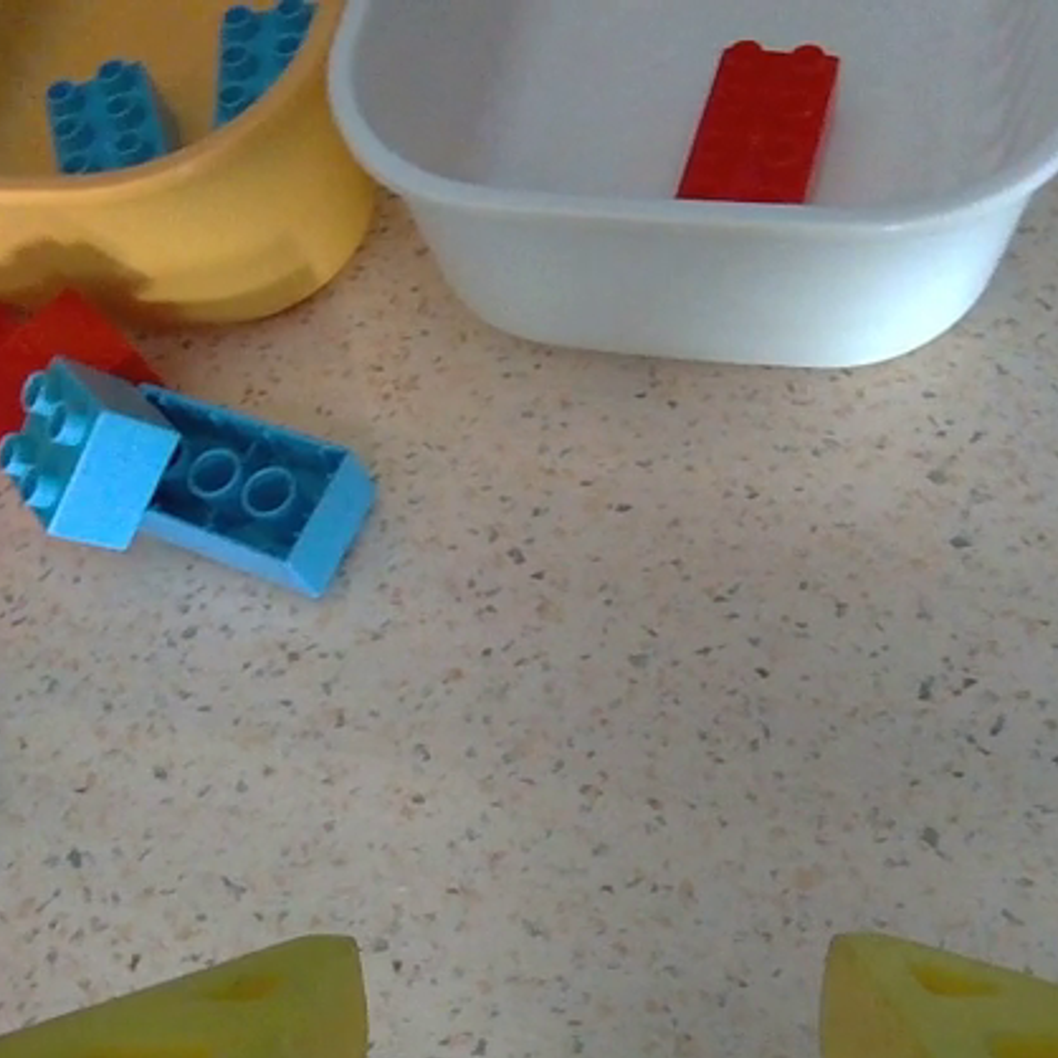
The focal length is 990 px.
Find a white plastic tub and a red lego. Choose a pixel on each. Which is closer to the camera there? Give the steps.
White plastic tub: pixel (530, 125), depth ≈ 28.8 cm
Red lego: pixel (765, 115), depth ≈ 25.1 cm
Comparison: 25.1 < 28.8
Closer to the camera: red lego
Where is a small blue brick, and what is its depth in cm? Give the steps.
Position in the image: (92, 454)
Opposite edges: (51, 532), (117, 378)
Size in the image = sqrt((117 - 51)^2 + (532 - 378)^2) = 168 px
Actual size ≈ 3.9 cm
Distance from the camera = focal length * actual size / size in the image = 990 * 3.9 / 168 = 23.0 cm
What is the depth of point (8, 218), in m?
0.23
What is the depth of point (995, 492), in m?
0.23
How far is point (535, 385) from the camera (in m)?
0.26
